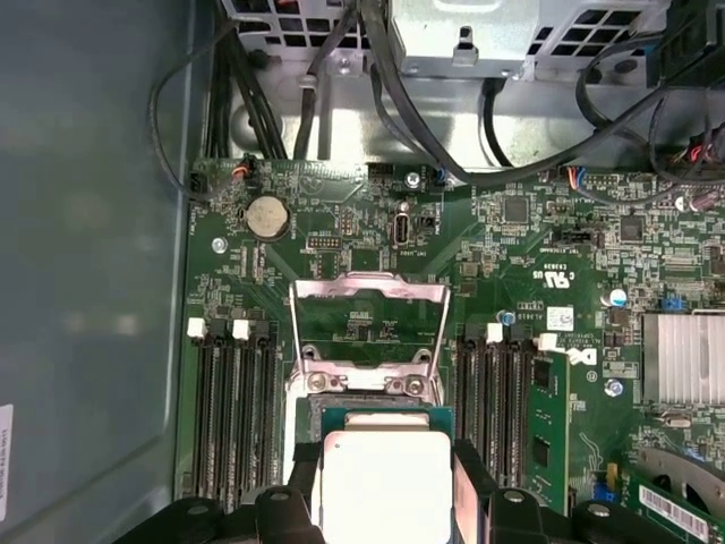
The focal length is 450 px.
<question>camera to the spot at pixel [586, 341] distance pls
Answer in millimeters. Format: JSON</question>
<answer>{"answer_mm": 219}</answer>
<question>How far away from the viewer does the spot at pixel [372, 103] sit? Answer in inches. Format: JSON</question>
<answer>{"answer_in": 9.5}</answer>
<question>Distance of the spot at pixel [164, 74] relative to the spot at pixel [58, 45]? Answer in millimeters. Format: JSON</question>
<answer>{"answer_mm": 72}</answer>
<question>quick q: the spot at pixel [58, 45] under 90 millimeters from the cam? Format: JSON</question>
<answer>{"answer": false}</answer>
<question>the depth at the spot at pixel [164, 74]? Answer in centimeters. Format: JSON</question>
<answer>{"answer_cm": 19.6}</answer>
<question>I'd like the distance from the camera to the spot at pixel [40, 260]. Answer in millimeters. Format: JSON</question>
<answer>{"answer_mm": 124}</answer>
